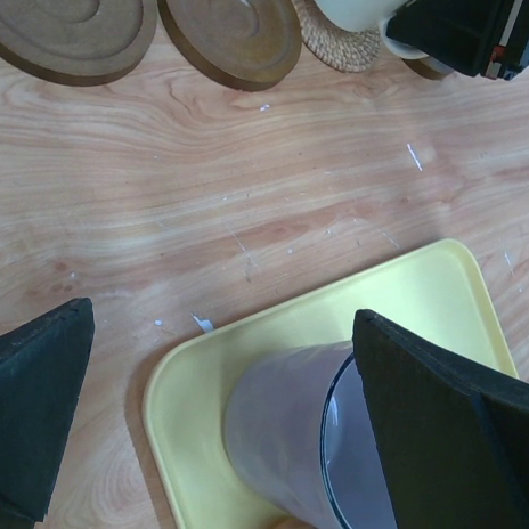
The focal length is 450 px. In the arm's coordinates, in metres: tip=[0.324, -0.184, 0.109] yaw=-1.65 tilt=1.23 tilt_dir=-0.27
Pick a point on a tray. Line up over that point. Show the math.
Tray: at (430, 290)
Where the gripper would land: (134, 342)
Error right in the image ≈ 0.236 m
Error up in the image ≈ 0.059 m
Image right, in the arm's axes = (cos(yaw), sin(yaw)) = (cos(-1.65), sin(-1.65)) = (-0.079, -0.997)
Image up, in the arm's axes = (-sin(yaw), cos(yaw)) = (0.997, -0.079)
Move = error right × image right + error up × image up = 0.236 × (-0.079, -0.997) + 0.059 × (0.997, -0.079) = (0.040, -0.240) m
Goal = tip + move = (0.324, -0.184) + (0.040, -0.240) = (0.364, -0.424) m
Length of the move = √(0.040² + (-0.240)²) = 0.243 m
Lined up before the move (within 0.02 m)? 0.243 ≥ 0.02, so no
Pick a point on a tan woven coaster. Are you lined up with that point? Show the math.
Tan woven coaster: at (349, 53)
Where the gripper would land: (134, 342)
Error right in the image ≈ 0.155 m
Error up in the image ≈ 0.244 m
Image right, in the arm's axes = (cos(yaw), sin(yaw)) = (cos(-1.65), sin(-1.65)) = (-0.079, -0.997)
Image up, in the arm's axes = (-sin(yaw), cos(yaw)) = (0.997, -0.079)
Move = error right × image right + error up × image up = 0.155 × (-0.079, -0.997) + 0.244 × (0.997, -0.079) = (0.231, -0.174) m
Goal = tip + move = (0.324, -0.184) + (0.231, -0.174) = (0.555, -0.358) m
Length of the move = √(0.231² + (-0.174)²) = 0.289 m
Lined up (within 0.02 m)? 0.289 ≥ 0.02, so no
